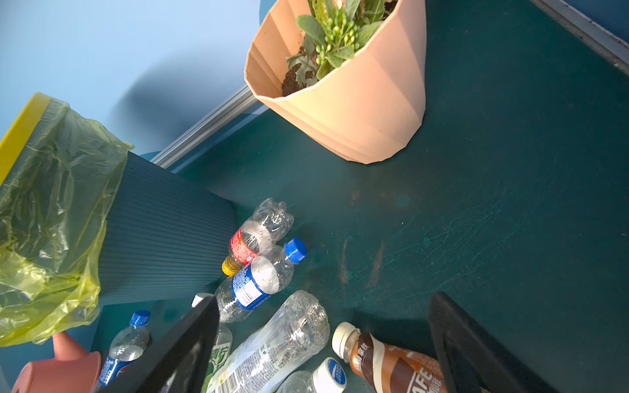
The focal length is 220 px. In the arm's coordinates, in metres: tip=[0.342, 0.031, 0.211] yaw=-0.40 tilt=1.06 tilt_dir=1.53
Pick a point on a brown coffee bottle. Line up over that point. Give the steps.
Brown coffee bottle: pixel (391, 367)
Where the gripper would land: (410, 304)
Error right in the picture ~ -0.017 m
Error up in the picture ~ -0.047 m
Picture right, in the arm's axes = (cos(yaw), sin(yaw)) = (cos(-0.40), sin(-0.40)) = (0.921, -0.389)
Picture up, in the arm's axes = (-sin(yaw), cos(yaw)) = (0.389, 0.921)
Move = error right * picture right + error up * picture up = -0.017 * (0.921, -0.389) + (-0.047) * (0.389, 0.921) = (-0.034, -0.037) m
Goal = tip + move = (0.342, 0.031) + (-0.034, -0.037) = (0.308, -0.006) m
Distance to move = sqrt((-0.034)**2 + (-0.037)**2) = 0.050 m
Already lined up (within 0.02 m)? 0.050 >= 0.02, so no
